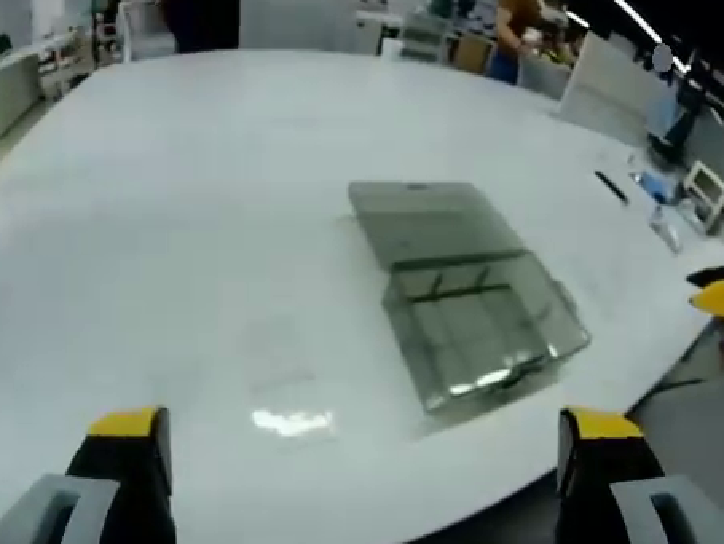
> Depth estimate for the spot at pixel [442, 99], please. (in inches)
29.7
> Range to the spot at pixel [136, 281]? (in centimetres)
26.2
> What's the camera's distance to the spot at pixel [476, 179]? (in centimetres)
48.8
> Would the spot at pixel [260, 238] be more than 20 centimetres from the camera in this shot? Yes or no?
Yes.
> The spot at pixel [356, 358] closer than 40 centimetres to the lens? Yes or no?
Yes.
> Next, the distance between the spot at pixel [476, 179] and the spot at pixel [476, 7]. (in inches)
166.6
